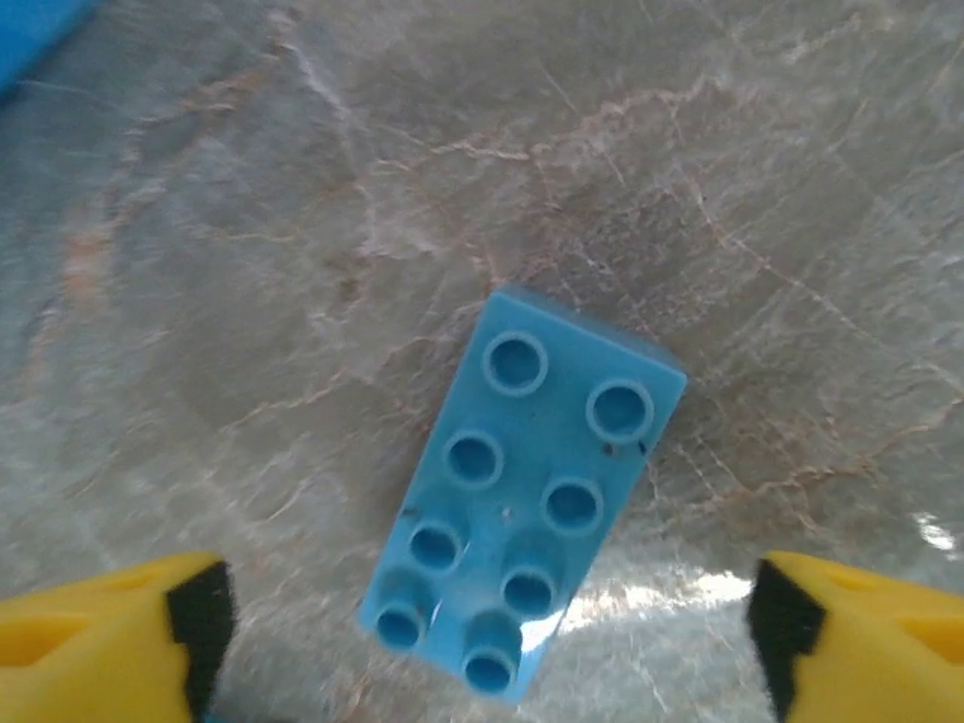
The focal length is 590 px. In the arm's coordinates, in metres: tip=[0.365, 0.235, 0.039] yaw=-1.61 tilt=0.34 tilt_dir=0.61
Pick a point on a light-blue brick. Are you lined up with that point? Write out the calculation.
Light-blue brick: pixel (520, 488)
Spot straight below the gripper: (491, 576)
Gap right in the picture ≈ 0.004 m
Gap up in the picture ≈ 0.015 m
Picture right, in the arm's axes = (cos(yaw), sin(yaw)) = (cos(-1.61), sin(-1.61)) = (-0.039, -0.999)
Picture up, in the arm's axes = (-sin(yaw), cos(yaw)) = (0.999, -0.039)
Move = gap right × picture right + gap up × picture up = 0.004 × (-0.039, -0.999) + 0.015 × (0.999, -0.039) = (0.015, -0.005) m
Target = tip + move = (0.365, 0.235) + (0.015, -0.005) = (0.380, 0.230) m
Distance to move = √(0.015² + (-0.005)²) = 0.016 m
Lined up (within 0.02 m)? 0.016 < 0.02, so yes
